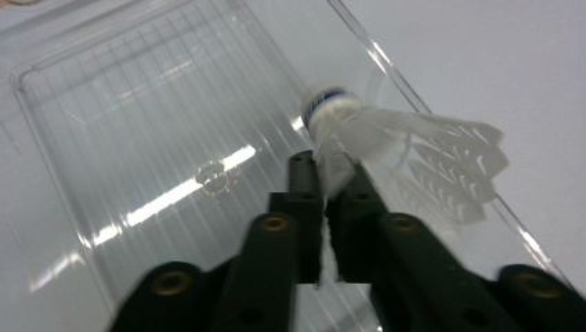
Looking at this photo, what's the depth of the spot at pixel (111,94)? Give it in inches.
About 7.3 in from the camera.
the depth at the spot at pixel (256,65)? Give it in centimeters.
That's 19.3 cm.
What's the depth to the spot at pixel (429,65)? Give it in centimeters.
Maybe 19.7 cm.
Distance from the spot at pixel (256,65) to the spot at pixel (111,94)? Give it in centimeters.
Roughly 9.2 cm in a straight line.
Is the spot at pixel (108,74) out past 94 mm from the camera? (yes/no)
Yes.
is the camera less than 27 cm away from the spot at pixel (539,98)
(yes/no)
Yes.
